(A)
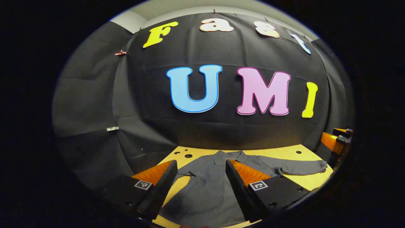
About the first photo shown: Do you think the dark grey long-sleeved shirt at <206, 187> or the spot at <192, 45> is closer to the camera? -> dark grey long-sleeved shirt at <206, 187>
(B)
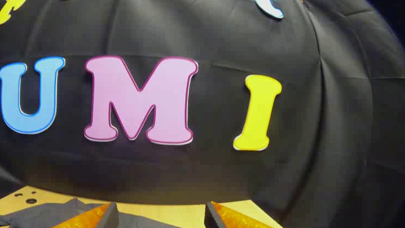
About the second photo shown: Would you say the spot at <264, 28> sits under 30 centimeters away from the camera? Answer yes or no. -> no
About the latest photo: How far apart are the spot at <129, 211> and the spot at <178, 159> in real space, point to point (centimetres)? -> 31.9
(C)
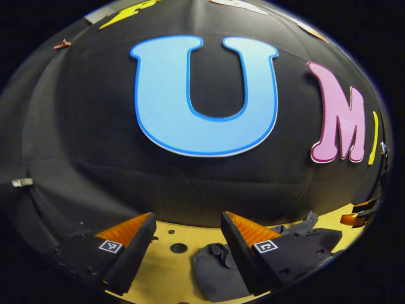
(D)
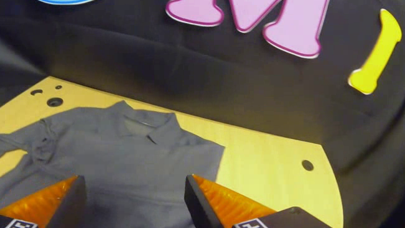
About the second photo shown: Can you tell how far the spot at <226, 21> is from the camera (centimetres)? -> 60.3
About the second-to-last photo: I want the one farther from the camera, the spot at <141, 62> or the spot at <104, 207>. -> spot at <104, 207>
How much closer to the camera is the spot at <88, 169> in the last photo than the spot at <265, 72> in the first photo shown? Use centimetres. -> 6.4
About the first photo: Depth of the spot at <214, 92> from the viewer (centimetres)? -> 54.8
